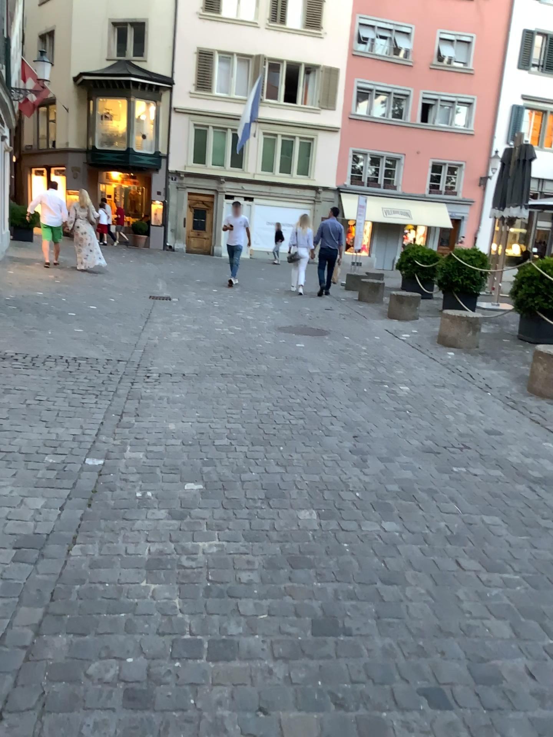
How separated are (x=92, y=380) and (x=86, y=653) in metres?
3.06

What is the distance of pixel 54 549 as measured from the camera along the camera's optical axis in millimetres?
2371

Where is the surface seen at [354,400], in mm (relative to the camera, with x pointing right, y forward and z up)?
(601, 4664, -303)

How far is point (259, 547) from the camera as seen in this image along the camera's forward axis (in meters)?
2.47

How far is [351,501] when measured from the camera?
9.68ft

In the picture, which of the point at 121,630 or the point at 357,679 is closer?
the point at 357,679

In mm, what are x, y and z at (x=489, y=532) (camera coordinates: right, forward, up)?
(968, 2764, -778)

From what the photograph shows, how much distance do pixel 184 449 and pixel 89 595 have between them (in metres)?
1.40

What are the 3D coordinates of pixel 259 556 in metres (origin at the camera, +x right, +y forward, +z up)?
(-0.06, 2.40, -0.77)

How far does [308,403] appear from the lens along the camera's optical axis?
4.48 metres

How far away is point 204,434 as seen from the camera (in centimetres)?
369

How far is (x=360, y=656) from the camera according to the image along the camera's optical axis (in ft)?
6.14

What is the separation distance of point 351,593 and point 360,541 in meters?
0.39

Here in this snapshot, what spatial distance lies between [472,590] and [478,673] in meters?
0.47

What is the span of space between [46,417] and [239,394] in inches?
54.1

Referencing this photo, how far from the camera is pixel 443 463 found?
3.57m

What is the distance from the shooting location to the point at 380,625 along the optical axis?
2.03 metres

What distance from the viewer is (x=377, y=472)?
131 inches

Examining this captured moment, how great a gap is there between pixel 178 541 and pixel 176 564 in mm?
173
